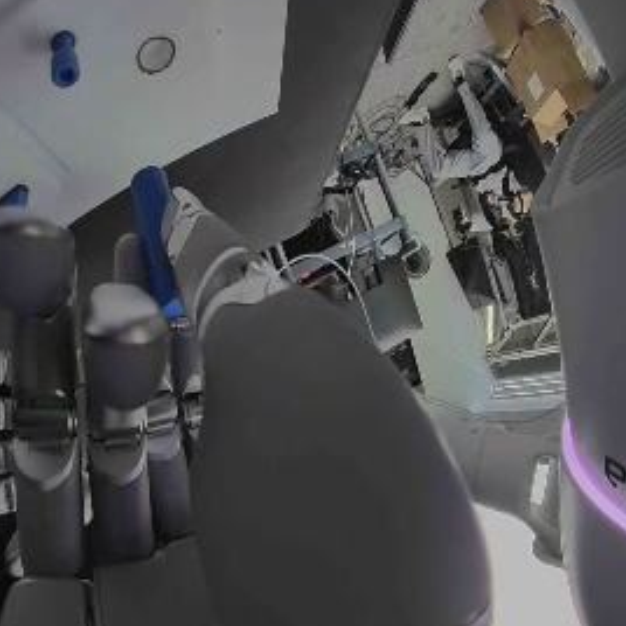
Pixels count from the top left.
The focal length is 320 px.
Give me the depth of point (1, 325).
A: 16 cm B: 27 cm C: 46 cm
-> B
Of point (405, 117) and point (433, 332), which lies nearer to the camera?
A: point (433, 332) B: point (405, 117)
-> B
From where the camera stands, is point (311, 31) or point (430, 150) closer?
A: point (430, 150) B: point (311, 31)
-> B
